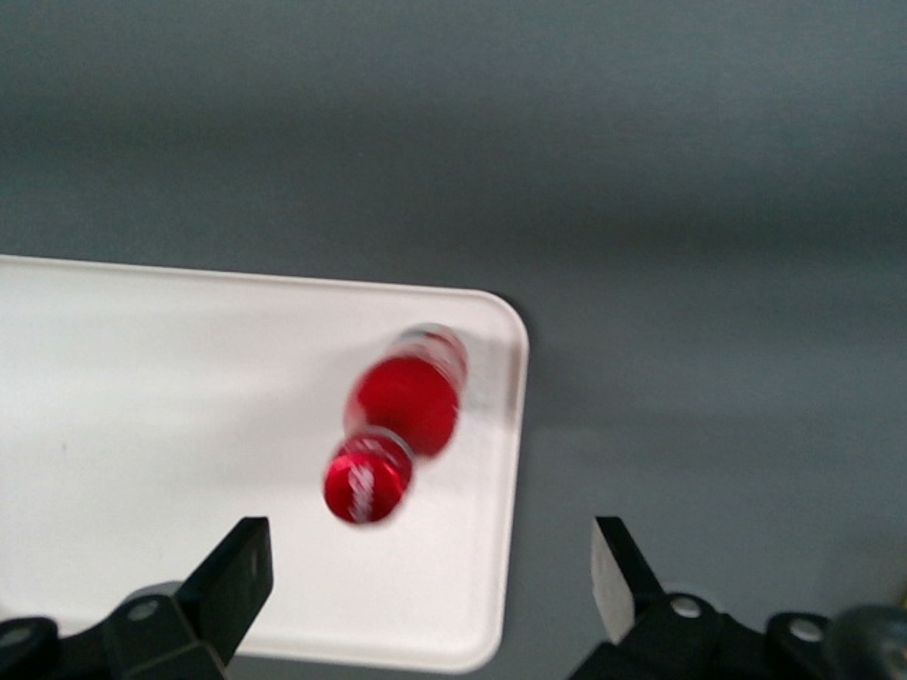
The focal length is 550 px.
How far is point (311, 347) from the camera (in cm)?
35.1
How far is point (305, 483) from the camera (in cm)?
36.7
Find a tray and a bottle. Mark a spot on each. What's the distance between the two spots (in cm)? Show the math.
Tray: pixel (172, 397), depth ≈ 36.0 cm
Bottle: pixel (401, 410), depth ≈ 22.2 cm
Gap in the image plane ≈ 16.7 cm
Depth gap = 36.0 - 22.2 = 13.8 cm
Straight-line distance = sqrt(gap in the image plane^2 + depth gap^2) = sqrt(16.7^2 + 13.8^2) = 21.7 cm
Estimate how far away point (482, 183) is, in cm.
33.2
